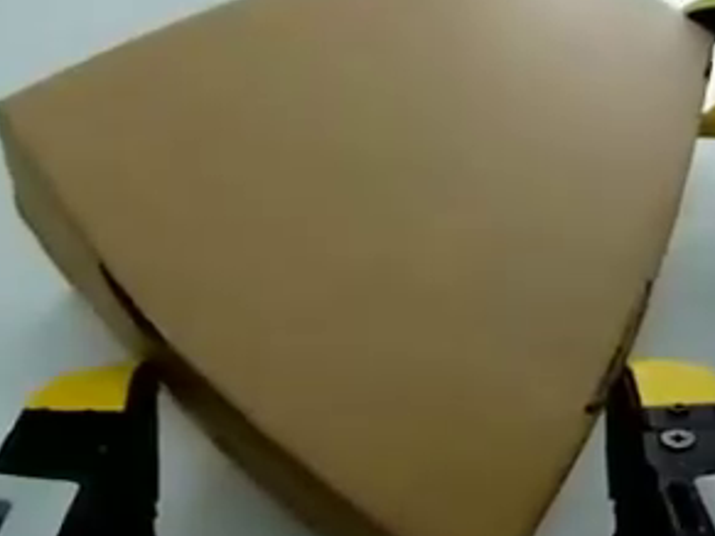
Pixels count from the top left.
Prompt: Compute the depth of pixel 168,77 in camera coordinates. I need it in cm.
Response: Roughly 12.2 centimeters.

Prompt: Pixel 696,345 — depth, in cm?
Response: Looks like 21.2 centimeters.

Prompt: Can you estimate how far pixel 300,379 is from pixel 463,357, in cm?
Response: 2.9 centimeters or so.

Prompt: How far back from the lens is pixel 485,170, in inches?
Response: Roughly 4.8 inches from the viewpoint.

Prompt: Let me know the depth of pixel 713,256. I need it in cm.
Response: It's 24.8 centimeters away.

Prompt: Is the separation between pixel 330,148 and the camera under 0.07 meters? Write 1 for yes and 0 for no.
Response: 0

